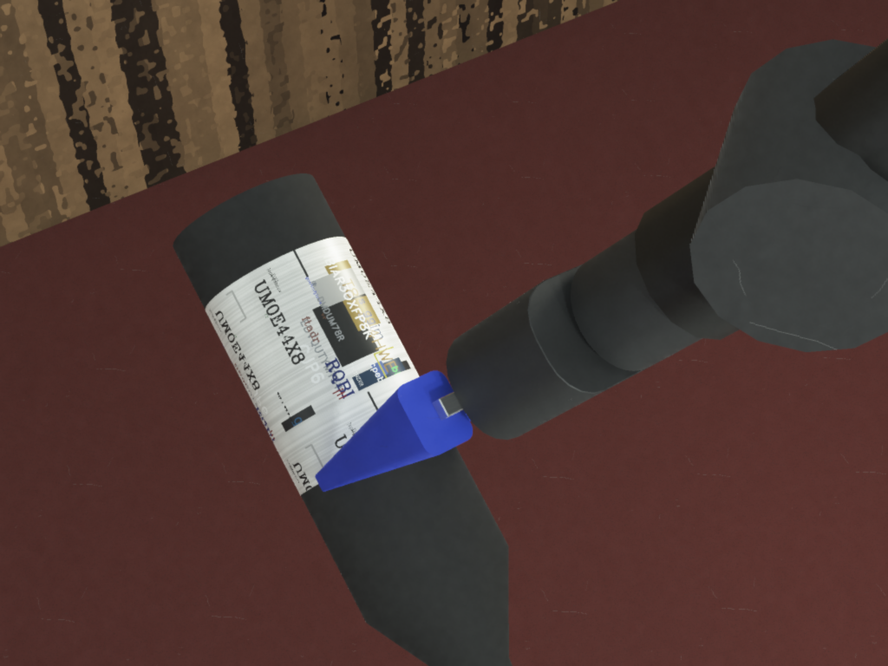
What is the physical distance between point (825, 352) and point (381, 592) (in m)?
1.685

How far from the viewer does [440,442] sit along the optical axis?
2.008ft

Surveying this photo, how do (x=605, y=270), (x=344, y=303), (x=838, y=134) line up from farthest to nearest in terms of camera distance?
1. (x=344, y=303)
2. (x=605, y=270)
3. (x=838, y=134)

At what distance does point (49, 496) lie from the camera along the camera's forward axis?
2.066m

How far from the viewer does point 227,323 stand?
2.417 ft

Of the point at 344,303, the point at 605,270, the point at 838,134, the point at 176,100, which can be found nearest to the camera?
the point at 838,134

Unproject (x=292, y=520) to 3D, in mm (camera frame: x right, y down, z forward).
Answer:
(-224, 278, 2032)

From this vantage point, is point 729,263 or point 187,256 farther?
point 187,256

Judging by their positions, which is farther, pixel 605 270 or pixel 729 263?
pixel 605 270

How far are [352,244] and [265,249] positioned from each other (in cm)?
173.6

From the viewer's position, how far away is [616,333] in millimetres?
575

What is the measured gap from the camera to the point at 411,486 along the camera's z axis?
71.4 cm

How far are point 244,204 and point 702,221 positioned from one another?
0.310 m

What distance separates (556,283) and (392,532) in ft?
0.610

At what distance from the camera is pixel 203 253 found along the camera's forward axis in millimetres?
735

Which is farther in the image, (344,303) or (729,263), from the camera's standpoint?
(344,303)

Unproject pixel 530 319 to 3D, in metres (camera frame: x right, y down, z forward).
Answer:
(0.036, -0.006, 0.577)

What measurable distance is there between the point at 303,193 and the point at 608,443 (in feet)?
4.742

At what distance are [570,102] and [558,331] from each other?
2.219m

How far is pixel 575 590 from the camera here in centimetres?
194.2

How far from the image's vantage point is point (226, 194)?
2.554 metres

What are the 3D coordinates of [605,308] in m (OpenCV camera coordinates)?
(0.068, -0.010, 0.574)

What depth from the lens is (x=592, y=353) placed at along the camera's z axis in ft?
1.937
